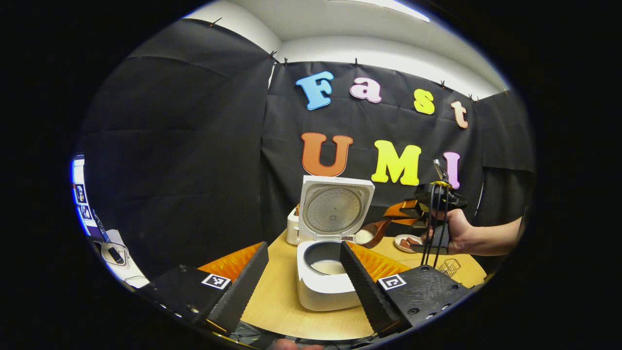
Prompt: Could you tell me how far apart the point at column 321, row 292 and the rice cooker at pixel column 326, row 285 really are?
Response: 1.0 inches.

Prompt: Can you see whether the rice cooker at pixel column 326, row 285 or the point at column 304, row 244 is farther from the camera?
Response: The point at column 304, row 244.

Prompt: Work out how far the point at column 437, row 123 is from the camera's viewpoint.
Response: 29.4 inches.

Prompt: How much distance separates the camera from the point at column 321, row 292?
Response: 8.3 inches.

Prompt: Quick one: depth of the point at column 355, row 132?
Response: 34.7 inches.

